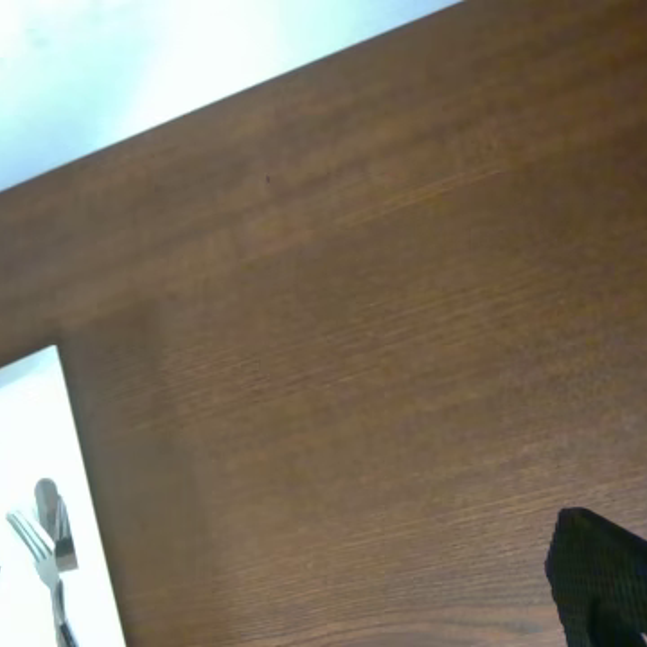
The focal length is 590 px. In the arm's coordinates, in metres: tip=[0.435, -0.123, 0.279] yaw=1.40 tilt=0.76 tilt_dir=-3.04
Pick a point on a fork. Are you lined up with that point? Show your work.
Fork: pixel (27, 529)
Going straight down, the gripper lands at: (380, 510)
Offset right in the picture: about -0.246 m
Offset up in the picture: about -0.016 m
Picture right, in the arm's axes = (cos(yaw), sin(yaw)) = (cos(1.40), sin(1.40)) = (0.170, 0.985)
Picture up, in the arm's axes = (-sin(yaw), cos(yaw)) = (-0.985, 0.170)
Move = offset right * picture right + offset up * picture up = -0.246 * (0.170, 0.985) + (-0.016) * (-0.985, 0.170) = (-0.026, -0.245) m
New position = tip + move = (0.435, -0.123) + (-0.026, -0.245) = (0.409, -0.368) m
Length of the move = sqrt((-0.026)^2 + (-0.245)^2) = 0.246 m
Lined up (within 0.02 m)? 0.246 >= 0.02, so no
